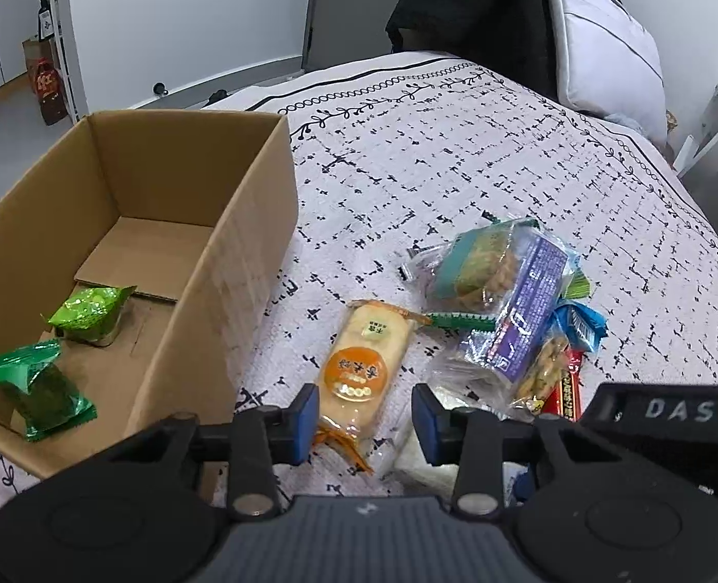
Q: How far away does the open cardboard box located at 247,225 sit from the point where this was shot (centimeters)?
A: 15.7 centimeters
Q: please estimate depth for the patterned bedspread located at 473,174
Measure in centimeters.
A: 33.3 centimeters
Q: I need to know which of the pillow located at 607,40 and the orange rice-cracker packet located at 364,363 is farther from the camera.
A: the pillow
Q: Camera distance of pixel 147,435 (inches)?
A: 3.1 inches
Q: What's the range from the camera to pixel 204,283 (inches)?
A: 4.9 inches
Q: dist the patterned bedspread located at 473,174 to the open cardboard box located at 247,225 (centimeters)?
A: 24.7 centimeters
